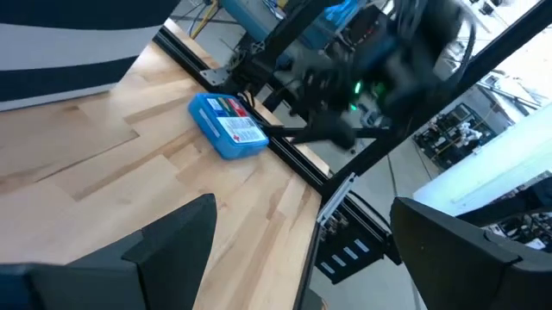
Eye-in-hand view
Question: how wide is the flat blue-and-red packet, more than 10 cm?
Answer: Yes

